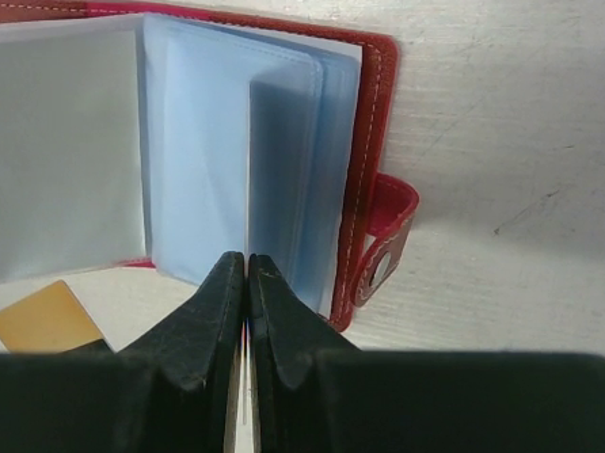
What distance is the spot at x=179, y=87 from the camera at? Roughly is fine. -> 167 millimetres
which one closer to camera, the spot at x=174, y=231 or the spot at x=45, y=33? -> The spot at x=45, y=33
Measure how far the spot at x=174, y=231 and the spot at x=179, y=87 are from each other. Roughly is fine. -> 55 millimetres
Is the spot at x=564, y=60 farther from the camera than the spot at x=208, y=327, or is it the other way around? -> The spot at x=564, y=60
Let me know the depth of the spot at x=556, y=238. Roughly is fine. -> 156 millimetres
